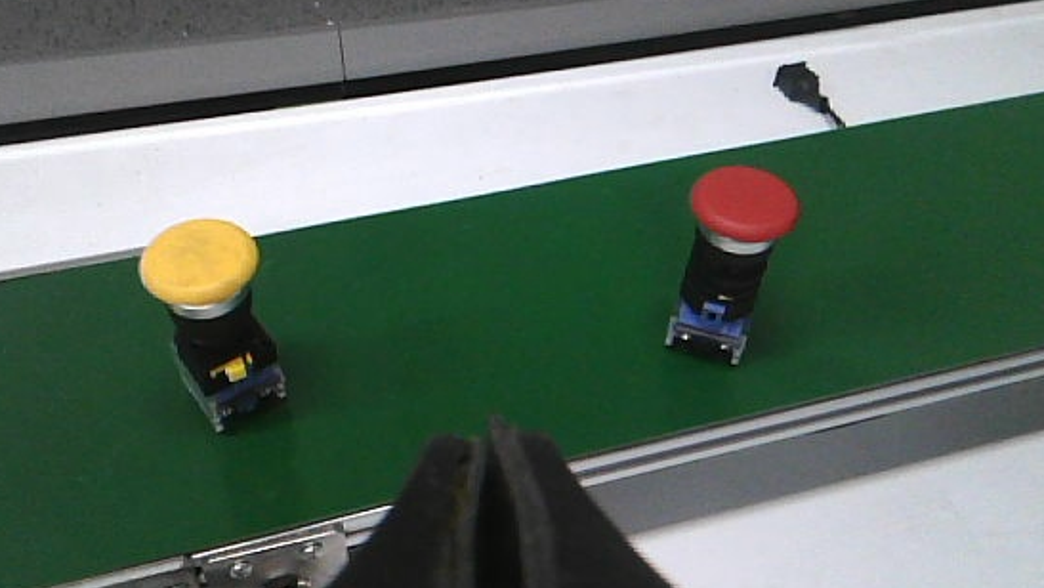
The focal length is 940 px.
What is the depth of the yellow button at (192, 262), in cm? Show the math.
Real size ≈ 3.7 cm
Edge pixels: (140, 262), (256, 262)
Size in the image = 256 − 140 = 116 px
Depth = focal length × real size / size in the image = 940 × 3.7 / 116 = 30.0 cm
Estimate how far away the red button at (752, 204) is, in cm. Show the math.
Real size ≈ 3.7 cm
Edge pixels: (691, 204), (798, 204)
Size in the image = 798 − 691 = 107 px
Depth = focal length × real size / size in the image = 940 × 3.7 / 107 = 32.5 cm
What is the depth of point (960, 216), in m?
0.45
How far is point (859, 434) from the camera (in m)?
0.39
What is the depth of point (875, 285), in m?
0.42
